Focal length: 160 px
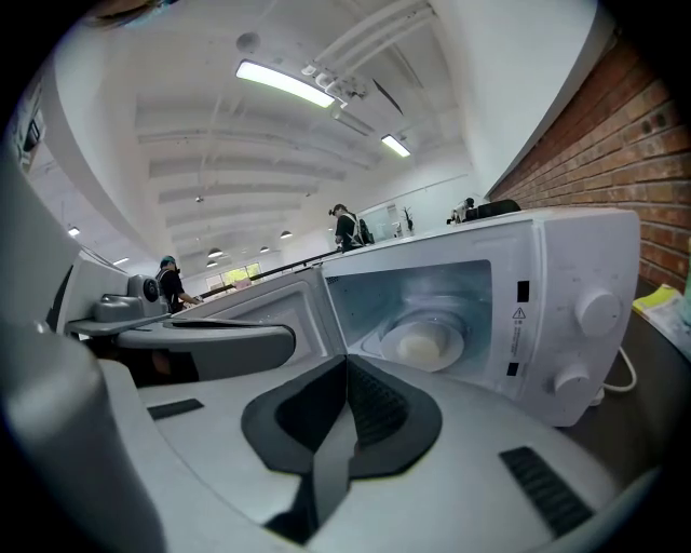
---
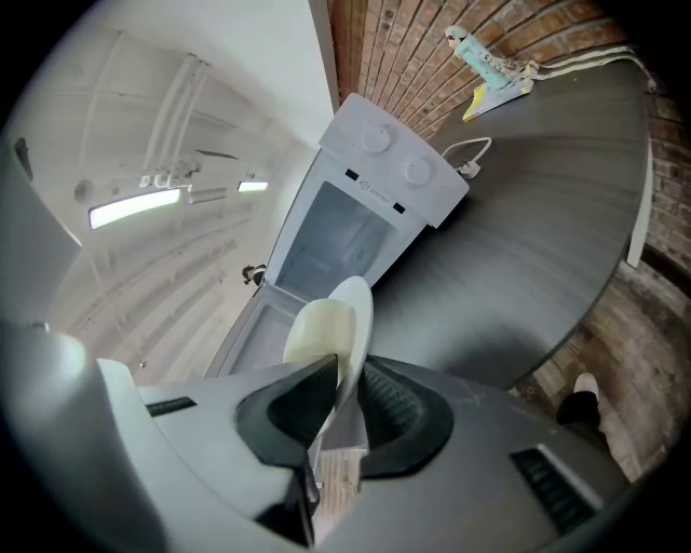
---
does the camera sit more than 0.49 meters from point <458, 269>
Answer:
No
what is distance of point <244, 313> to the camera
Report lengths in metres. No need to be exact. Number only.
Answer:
0.3
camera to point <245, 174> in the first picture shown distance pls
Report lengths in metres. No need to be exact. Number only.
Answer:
3.2
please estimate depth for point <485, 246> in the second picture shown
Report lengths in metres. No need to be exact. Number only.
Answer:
0.2
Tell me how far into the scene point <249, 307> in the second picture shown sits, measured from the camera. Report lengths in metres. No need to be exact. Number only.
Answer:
0.3
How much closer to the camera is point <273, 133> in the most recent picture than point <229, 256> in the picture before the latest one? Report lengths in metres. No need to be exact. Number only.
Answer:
2.2
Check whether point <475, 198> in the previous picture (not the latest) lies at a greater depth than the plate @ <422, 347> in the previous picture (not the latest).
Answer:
Yes
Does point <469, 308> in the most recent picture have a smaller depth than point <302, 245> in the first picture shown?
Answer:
Yes
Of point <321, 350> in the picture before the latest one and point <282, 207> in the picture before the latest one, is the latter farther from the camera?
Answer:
Yes
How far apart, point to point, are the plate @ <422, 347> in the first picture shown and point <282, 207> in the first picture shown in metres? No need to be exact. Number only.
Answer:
5.9
